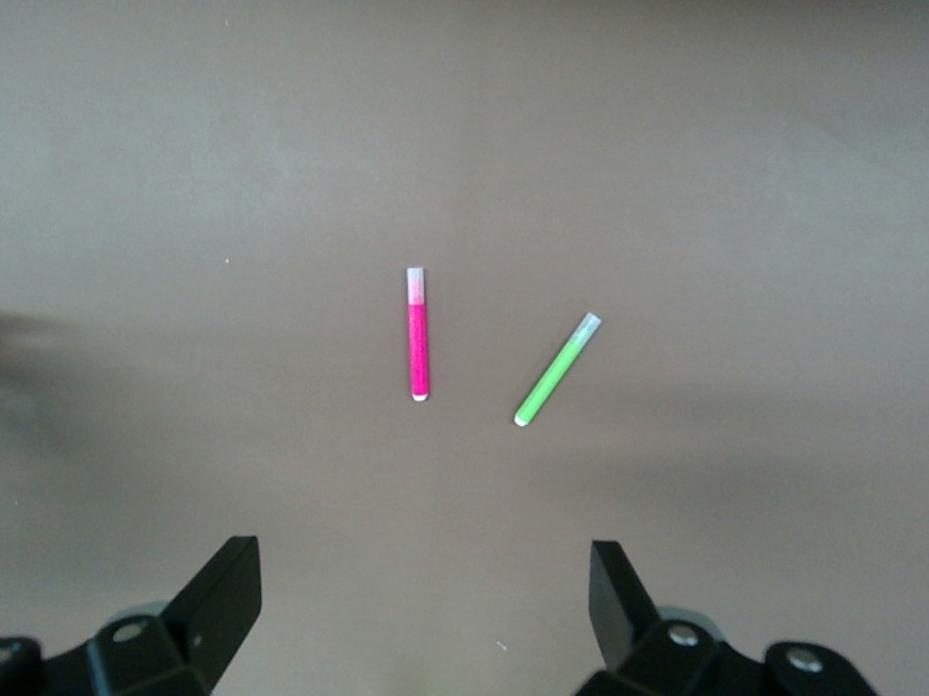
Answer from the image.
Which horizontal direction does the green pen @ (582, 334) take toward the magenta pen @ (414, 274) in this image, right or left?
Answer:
Left.
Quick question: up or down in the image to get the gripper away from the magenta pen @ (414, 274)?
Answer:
Down.
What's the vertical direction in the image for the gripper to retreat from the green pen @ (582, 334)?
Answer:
Down.
